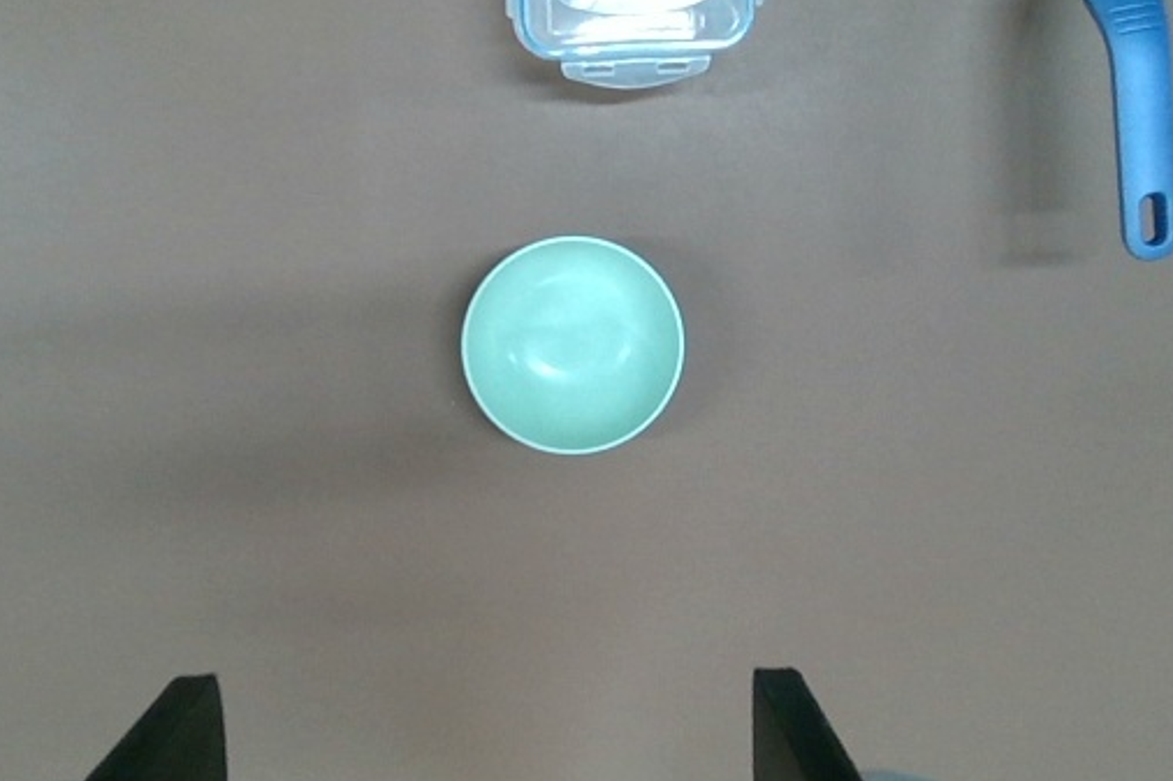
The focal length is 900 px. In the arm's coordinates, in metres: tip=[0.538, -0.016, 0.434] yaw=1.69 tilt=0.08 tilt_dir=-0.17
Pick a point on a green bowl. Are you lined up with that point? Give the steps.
Green bowl: pixel (571, 339)
Going straight down, the gripper lands at: (539, 329)
Gap right in the image ≈ 0.020 m
Gap up in the image ≈ -0.006 m
Image right, in the arm's axes = (cos(yaw), sin(yaw)) = (cos(1.69), sin(1.69)) = (-0.119, 0.993)
Image up, in the arm's axes = (-sin(yaw), cos(yaw)) = (-0.993, -0.119)
Move = gap right × image right + gap up × image up = 0.020 × (-0.119, 0.993) + (-0.006) × (-0.993, -0.119) = (0.004, 0.021) m
Goal = tip + move = (0.538, -0.016) + (0.004, 0.021) = (0.542, 0.005) m
Length of the move = √(0.004² + 0.021²) = 0.021 m
Lined up (within 0.02 m)? 0.021 ≥ 0.02, so no
